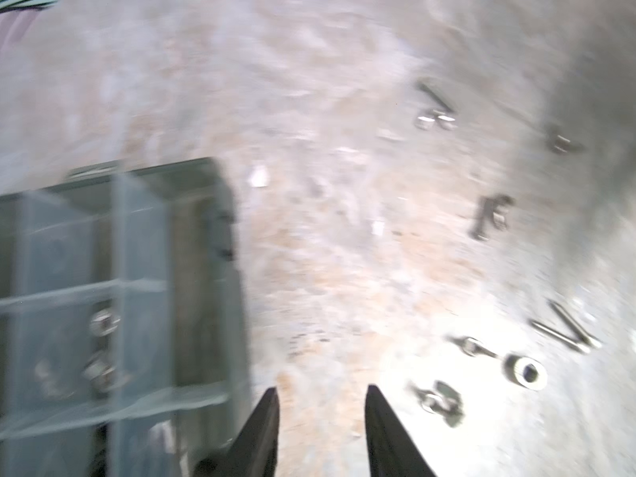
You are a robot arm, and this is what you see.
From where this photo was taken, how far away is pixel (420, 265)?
I'd say 8in.
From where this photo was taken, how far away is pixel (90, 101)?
I'd say 11in.
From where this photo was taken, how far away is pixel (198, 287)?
I'd say 9in.
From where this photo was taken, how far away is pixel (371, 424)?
I'd say 3in.
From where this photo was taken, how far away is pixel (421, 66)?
I'd say 10in.
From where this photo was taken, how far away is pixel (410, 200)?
I'd say 9in.
